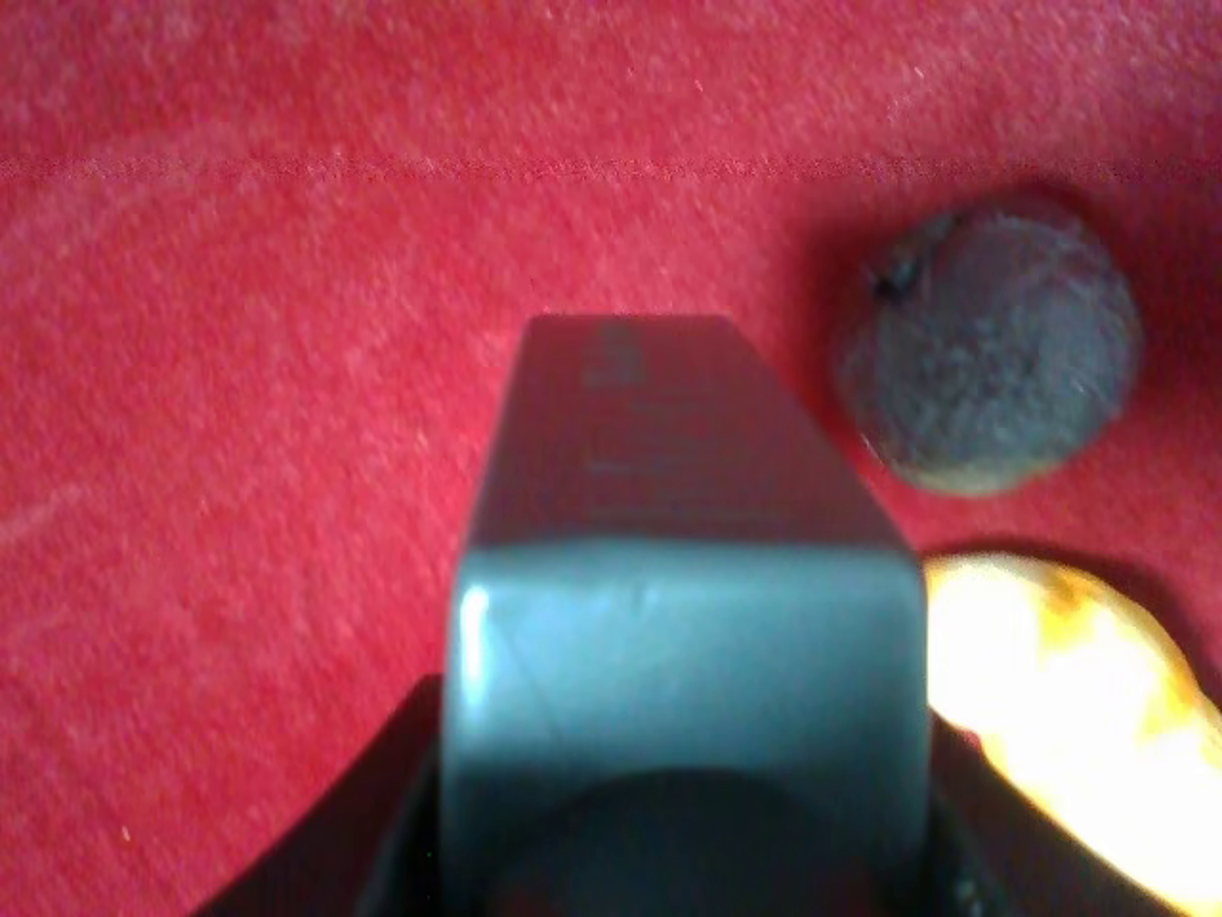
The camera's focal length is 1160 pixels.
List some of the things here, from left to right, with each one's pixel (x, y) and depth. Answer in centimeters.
- dark purple round fruit: [990, 344]; 21.3 cm
- yellow fruit: [1068, 686]; 25.5 cm

